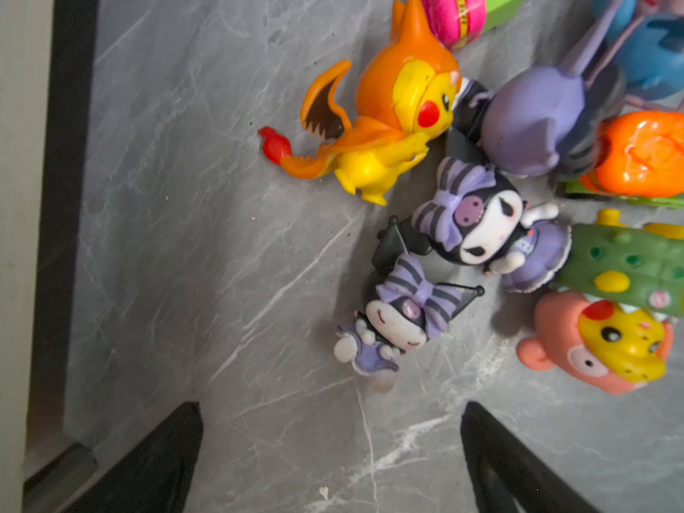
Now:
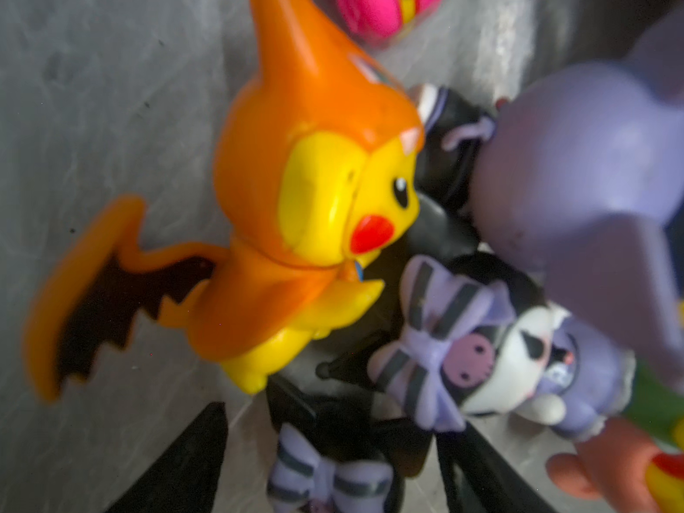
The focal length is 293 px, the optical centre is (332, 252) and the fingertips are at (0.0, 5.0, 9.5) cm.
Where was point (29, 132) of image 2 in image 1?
[250, 66]
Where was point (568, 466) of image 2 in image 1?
[530, 342]
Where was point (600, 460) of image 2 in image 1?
[551, 322]
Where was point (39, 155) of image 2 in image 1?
[250, 78]
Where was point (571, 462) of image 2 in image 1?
[536, 338]
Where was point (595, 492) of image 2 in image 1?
[549, 360]
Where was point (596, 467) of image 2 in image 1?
[547, 329]
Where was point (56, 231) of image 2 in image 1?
[242, 122]
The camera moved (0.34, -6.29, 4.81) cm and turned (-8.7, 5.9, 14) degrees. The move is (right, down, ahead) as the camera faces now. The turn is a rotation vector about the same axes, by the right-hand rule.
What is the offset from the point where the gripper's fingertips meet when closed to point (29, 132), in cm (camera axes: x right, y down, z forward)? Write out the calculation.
Match in image 1: (250, 66)
Lens distortion: small
Corrected for the turn = (250, 66) rotated by (8.7, -5.9, -14) degrees = (148, 21)
Disparity in x = 148 - 29 = 119 px
Pixels from centre = 148 - 332 = -184 px
Depth = (focal length * move right - pixels from centre * move ahead) / disparity = (293 * 0.34 - (-184) * 4.81) / 119 = (99.62 - (-885.04)) / 119 = 984.66 / 119 = 8.3 cm
Right of the camera ≈ -8.6 cm
Down from the camera ≈ -3.2 cm
From the fingertips = (right, down, depth) - fingertips = (-8.6, -3.2, 8.3) - (0.0, 5.0, 9.5) = (-8.6, -8.2, -1.2) cm
If I closed now, would that point be between the fingertips? no
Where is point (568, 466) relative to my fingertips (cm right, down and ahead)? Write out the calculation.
Match in image 1: (530, 342)
Lens distortion: small
Corrected for the turn = (530, 342) rotated by (8.7, -5.9, -14) degrees = (494, 249)
Disparity in y = 249 - 466 = -217 px
Pixels from centre = 249 - 252 = -3 px
Depth = (focal length * move down - pixels from centre * move ahead) / disparity = (293 * (-6.29) - (-3) * 4.81) / (-217) = (-1842.97 - (-14.43)) / (-217) = -1828.54 / (-217) = 8.4 cm
Right of the camera ≈ 6.8 cm
Down from the camera ≈ 5.8 cm
From the fingertips = (right, down, depth) - fingertips = (6.8, 5.8, 8.4) - (0.0, 5.0, 9.5) = (6.8, 0.8, -1.1) cm
If I closed now, would that point be between the fingertips? no
